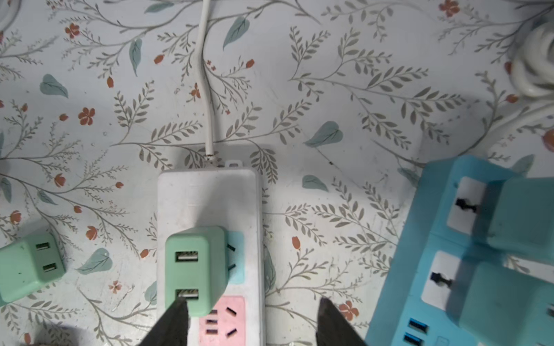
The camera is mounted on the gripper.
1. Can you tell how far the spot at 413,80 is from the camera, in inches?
8.2 inches
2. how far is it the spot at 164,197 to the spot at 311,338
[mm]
156 millimeters
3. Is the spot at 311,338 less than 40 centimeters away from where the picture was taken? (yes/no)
Yes
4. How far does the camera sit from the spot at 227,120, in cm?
20.1 centimeters
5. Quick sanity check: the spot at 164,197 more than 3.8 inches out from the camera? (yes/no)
Yes
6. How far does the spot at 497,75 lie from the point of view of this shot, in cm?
20.9 centimeters
